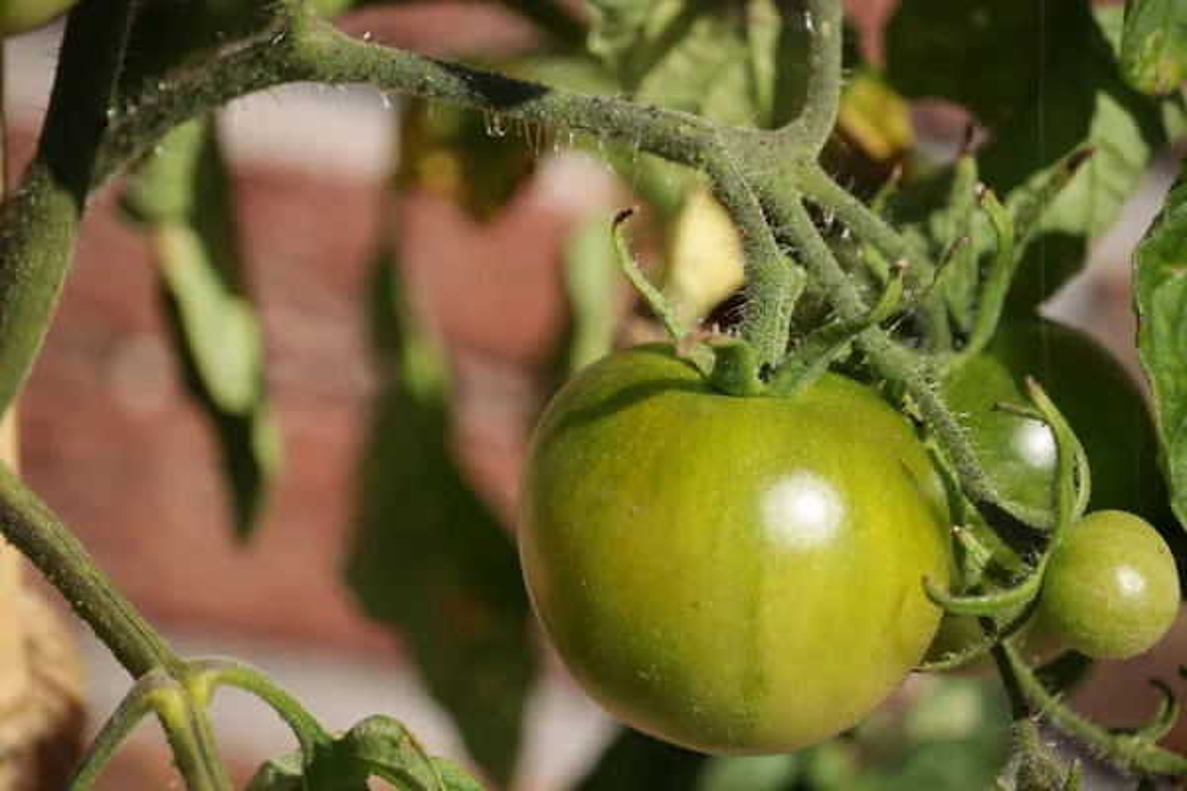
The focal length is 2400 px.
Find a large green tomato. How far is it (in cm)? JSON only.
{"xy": [729, 552], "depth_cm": 31.3}
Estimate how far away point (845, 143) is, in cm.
45.2
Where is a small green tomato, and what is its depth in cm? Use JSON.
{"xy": [1110, 586], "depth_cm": 31.2}
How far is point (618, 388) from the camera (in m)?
0.33
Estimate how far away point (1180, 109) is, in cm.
41.7
